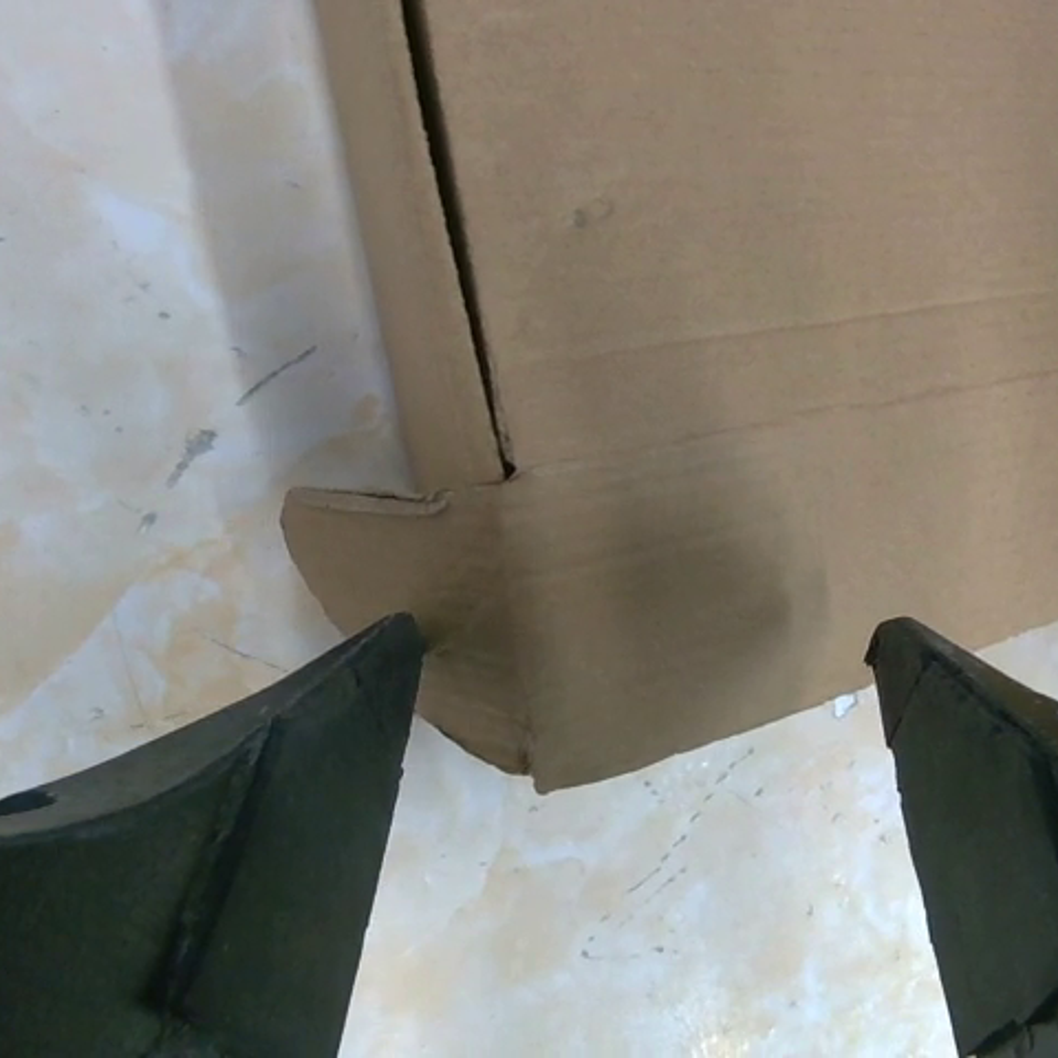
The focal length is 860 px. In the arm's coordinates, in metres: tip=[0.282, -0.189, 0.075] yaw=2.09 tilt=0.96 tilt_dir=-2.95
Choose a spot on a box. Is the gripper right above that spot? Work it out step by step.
Box: pixel (825, 318)
Spot straight below the gripper: (656, 640)
Error right in the picture ≈ 0.032 m
Error up in the picture ≈ 0.058 m
Picture right, in the arm's axes = (cos(yaw), sin(yaw)) = (cos(2.09), sin(2.09)) = (-0.496, 0.868)
Picture up, in the arm's axes = (-sin(yaw), cos(yaw)) = (-0.868, -0.496)
Move = error right × picture right + error up × picture up = 0.032 × (-0.496, 0.868) + 0.058 × (-0.868, -0.496) = (-0.066, -0.001) m
Goal = tip + move = (0.282, -0.189) + (-0.066, -0.001) = (0.216, -0.190) m
Length of the move = √((-0.066)² + (-0.001)²) = 0.066 m
Lined up (within 0.02 m)? 0.066 ≥ 0.02, so no
